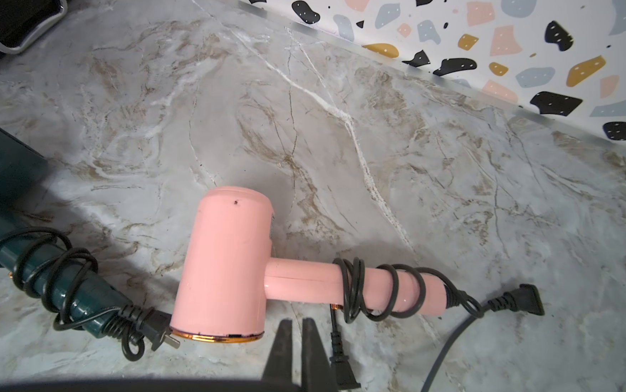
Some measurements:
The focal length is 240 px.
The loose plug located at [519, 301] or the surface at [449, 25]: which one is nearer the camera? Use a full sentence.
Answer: The nearer to the camera, of the loose plug located at [519, 301] and the surface at [449, 25], is the loose plug located at [519, 301].
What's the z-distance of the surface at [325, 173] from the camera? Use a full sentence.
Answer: In this image, the depth of the surface at [325, 173] is roughly 29.7 centimeters.
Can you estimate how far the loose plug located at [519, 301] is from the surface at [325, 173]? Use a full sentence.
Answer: The surface at [325, 173] and the loose plug located at [519, 301] sit about 23.9 centimeters from each other.
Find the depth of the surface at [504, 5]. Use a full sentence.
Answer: The camera is separated from the surface at [504, 5] by 30.4 centimeters.
